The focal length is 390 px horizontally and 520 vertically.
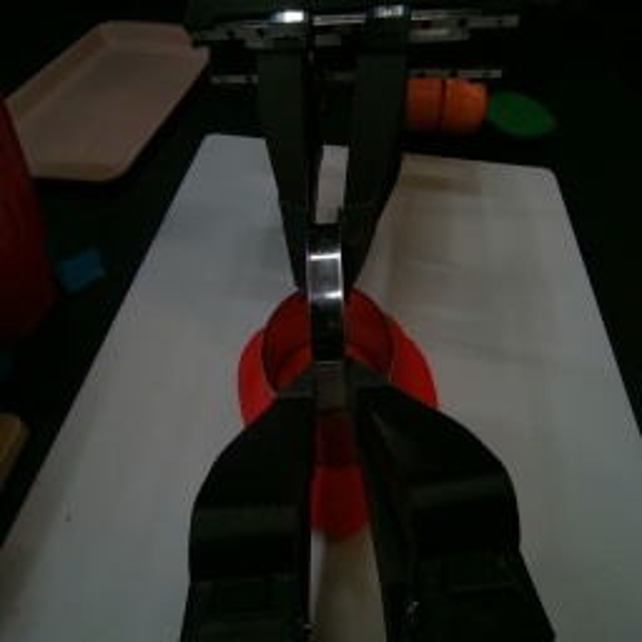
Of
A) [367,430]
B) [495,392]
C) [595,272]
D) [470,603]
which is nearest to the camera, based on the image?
[470,603]

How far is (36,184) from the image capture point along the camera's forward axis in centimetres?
25.4

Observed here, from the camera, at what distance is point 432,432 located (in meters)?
0.09

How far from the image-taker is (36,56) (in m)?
0.35

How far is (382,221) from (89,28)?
352mm

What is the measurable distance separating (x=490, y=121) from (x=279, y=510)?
0.961 ft

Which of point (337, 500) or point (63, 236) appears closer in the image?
point (337, 500)

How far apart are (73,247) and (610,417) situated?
284 mm

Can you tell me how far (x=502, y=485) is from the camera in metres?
0.07

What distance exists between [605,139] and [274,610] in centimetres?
33.9

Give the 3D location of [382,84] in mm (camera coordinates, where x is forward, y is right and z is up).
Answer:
(153, 23, 71)

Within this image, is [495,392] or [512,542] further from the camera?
[495,392]

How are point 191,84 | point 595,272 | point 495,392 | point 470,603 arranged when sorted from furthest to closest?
point 191,84 > point 595,272 > point 495,392 > point 470,603

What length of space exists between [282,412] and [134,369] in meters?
0.11

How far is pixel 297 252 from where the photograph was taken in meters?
0.16

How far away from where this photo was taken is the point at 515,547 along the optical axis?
72mm

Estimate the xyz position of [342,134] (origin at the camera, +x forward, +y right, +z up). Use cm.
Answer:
(28.7, 1.4, 10.6)

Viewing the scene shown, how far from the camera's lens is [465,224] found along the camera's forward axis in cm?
23.5

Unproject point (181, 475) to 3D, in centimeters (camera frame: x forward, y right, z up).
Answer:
(15.8, -5.7, -4.5)

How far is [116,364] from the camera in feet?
0.60

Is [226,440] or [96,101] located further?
[96,101]

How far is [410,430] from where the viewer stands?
0.09 meters

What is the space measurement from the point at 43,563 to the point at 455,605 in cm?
14.7
